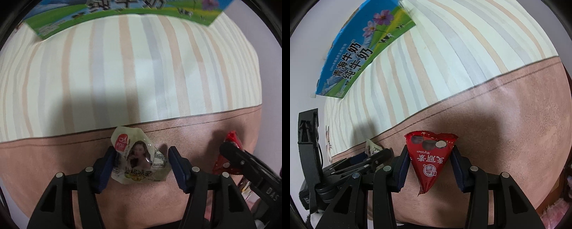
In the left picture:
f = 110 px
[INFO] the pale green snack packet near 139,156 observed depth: 4.1 inches
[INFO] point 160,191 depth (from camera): 5.1 inches
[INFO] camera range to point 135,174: 4.1 inches
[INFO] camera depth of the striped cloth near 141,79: 4.5 inches
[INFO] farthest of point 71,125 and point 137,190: point 137,190
